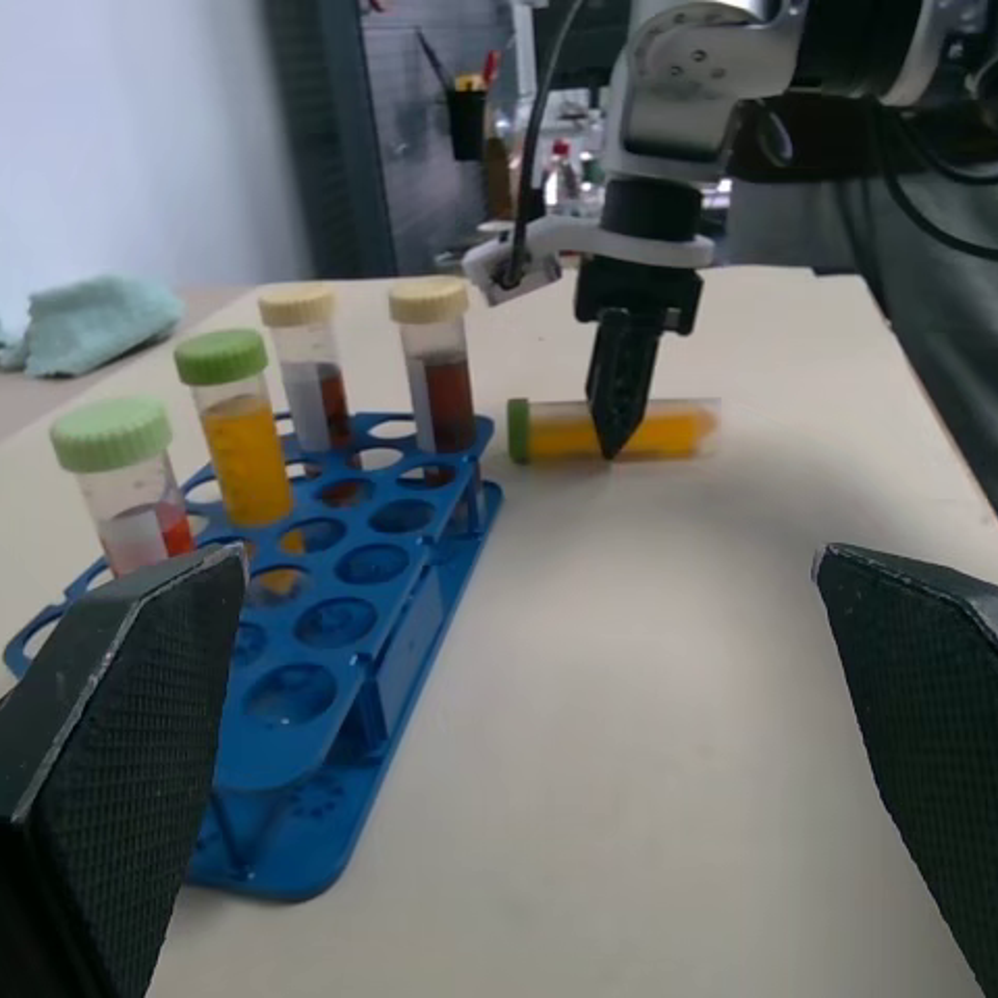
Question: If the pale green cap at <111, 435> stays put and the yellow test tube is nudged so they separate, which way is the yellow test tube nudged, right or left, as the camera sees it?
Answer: Right

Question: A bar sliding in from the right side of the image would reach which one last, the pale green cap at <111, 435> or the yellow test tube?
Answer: The pale green cap

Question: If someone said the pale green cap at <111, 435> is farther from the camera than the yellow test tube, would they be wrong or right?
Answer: Wrong

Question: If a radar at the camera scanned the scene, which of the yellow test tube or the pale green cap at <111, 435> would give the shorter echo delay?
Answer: The pale green cap

